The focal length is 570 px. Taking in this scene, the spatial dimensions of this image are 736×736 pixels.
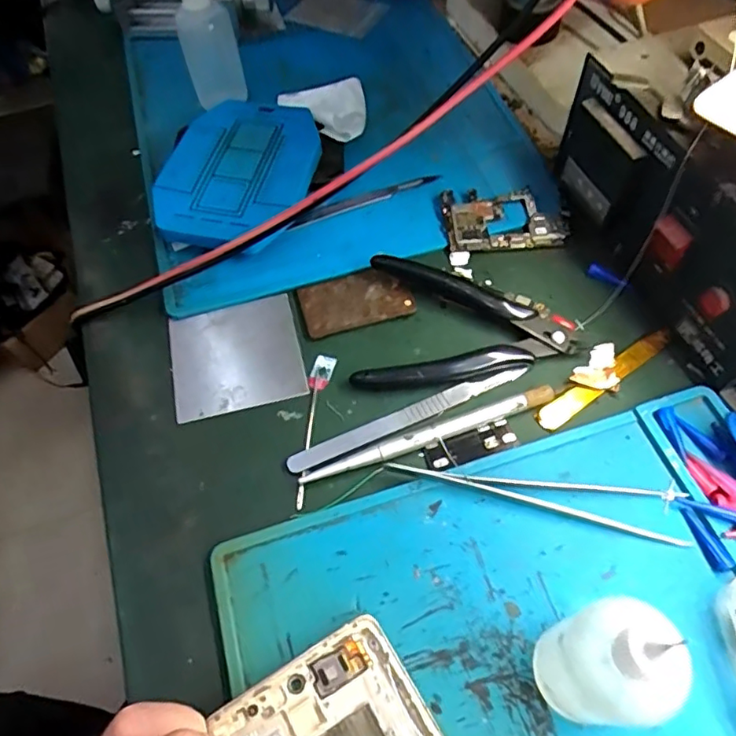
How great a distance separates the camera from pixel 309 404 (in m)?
0.29

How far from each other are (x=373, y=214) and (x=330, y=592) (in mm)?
221

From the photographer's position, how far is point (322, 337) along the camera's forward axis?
0.31m

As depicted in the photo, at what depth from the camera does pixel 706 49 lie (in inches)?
10.33

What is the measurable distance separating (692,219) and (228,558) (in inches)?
9.87

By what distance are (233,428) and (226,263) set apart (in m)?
0.10

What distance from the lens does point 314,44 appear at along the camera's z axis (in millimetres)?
432

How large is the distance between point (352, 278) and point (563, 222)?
0.427 ft

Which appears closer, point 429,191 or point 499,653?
point 499,653

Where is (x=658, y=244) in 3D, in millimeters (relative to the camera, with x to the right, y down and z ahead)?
(139, -59, 274)

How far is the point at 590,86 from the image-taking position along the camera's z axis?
288 mm

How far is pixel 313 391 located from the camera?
0.29m

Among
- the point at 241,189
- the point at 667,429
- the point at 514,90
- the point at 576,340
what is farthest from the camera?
the point at 514,90

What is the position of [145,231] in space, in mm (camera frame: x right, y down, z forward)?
(-140, -86, 360)

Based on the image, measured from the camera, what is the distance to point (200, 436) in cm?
28.4

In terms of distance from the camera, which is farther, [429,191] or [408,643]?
[429,191]

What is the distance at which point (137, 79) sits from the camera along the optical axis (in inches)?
16.99

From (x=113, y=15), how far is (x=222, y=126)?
0.18 meters

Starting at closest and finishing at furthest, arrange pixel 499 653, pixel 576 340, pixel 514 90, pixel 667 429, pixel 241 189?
pixel 499 653 < pixel 667 429 < pixel 576 340 < pixel 241 189 < pixel 514 90

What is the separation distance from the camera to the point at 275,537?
25.3cm

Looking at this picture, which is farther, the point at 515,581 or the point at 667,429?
the point at 667,429

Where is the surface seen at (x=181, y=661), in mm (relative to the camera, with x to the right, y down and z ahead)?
(-75, 118, 229)

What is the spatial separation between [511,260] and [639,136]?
90 millimetres
